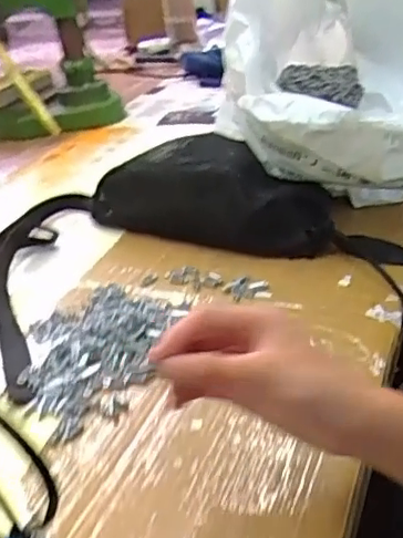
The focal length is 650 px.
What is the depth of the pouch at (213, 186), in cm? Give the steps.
Edges: (100, 180), (334, 226)
Actual size ≈ 26.5 cm
Size in pixels = √((334 - 100)² + (226 - 180)²) = 238 px
Depth = focal length · actual size / size in pixels = 650 · 26.5 / 238 = 72.4 cm
